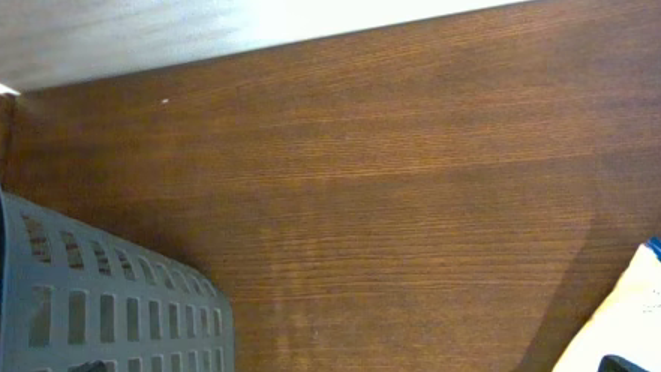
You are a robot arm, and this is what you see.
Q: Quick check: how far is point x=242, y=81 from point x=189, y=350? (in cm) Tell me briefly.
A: Roughly 27.7 cm in a straight line.
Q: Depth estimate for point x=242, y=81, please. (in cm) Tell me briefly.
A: 51.8 cm.
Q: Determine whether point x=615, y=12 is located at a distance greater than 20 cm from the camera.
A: Yes
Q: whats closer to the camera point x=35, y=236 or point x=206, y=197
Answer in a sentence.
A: Point x=35, y=236 is nearer the lens.
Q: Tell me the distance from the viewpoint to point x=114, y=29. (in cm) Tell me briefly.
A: 49.7 cm, roughly.
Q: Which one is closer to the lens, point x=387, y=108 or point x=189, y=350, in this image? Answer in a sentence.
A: That's point x=189, y=350.
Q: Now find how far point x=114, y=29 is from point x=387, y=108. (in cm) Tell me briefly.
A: Approximately 28.0 cm.
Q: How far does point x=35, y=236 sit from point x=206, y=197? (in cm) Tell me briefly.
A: 24.5 cm or so.
